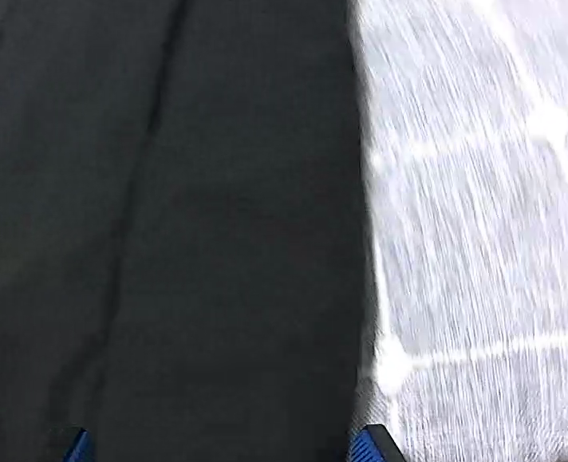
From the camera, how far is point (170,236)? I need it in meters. Point (170,236) is at a depth of 0.171 m.
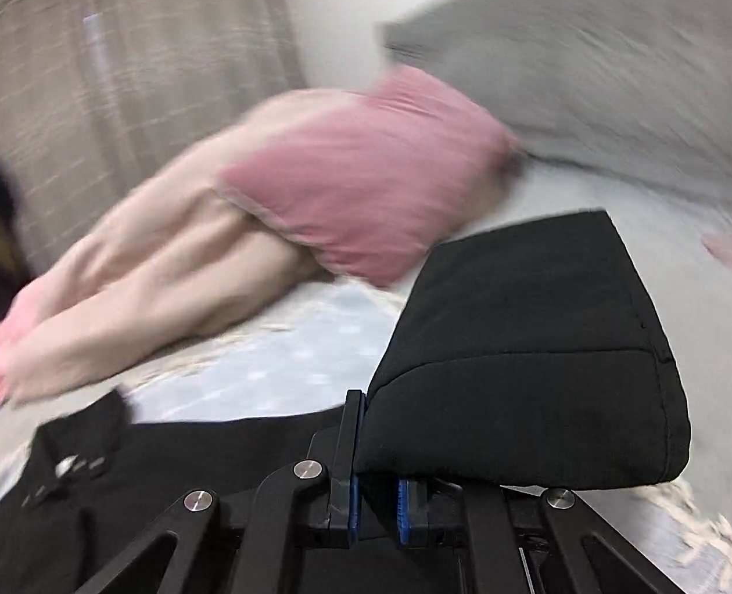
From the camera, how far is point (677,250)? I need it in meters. Point (677,250) is at a depth of 0.415 m.
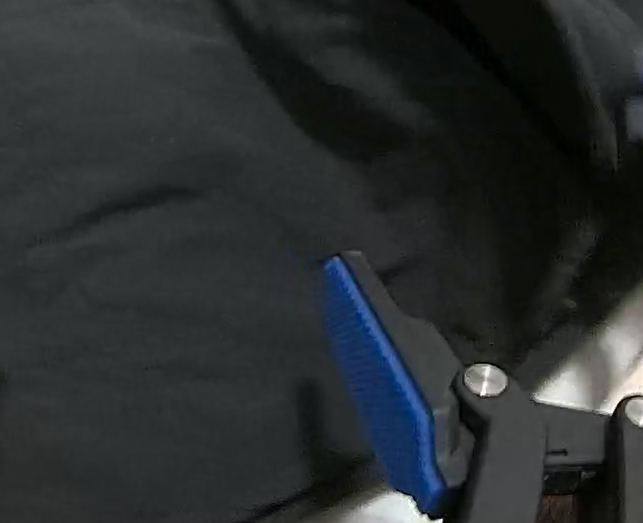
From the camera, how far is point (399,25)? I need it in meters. Point (399,25) is at a depth of 0.177 m.
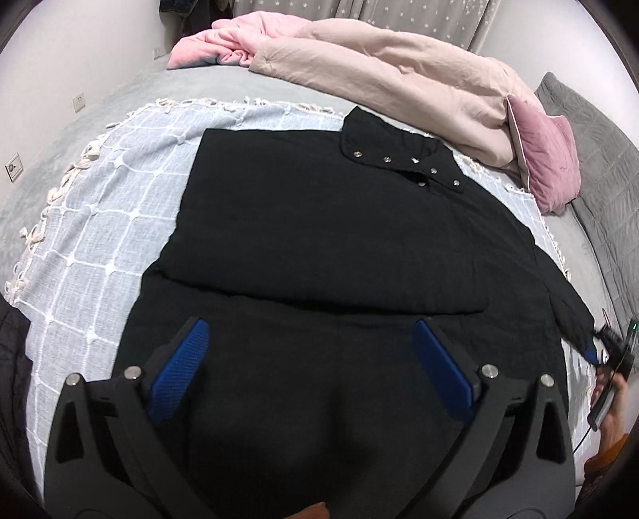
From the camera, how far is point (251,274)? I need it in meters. Point (251,274) is at a depth of 0.186 m.
